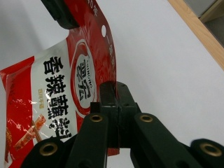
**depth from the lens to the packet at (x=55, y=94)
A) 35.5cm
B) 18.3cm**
B

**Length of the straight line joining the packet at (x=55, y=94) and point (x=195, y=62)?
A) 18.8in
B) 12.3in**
B

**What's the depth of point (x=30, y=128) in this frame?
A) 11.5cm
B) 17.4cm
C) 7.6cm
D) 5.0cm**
B

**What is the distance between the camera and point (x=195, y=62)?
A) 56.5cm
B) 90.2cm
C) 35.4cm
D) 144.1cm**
C

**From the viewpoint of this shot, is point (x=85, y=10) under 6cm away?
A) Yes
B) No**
B

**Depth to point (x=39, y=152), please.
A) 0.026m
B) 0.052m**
B

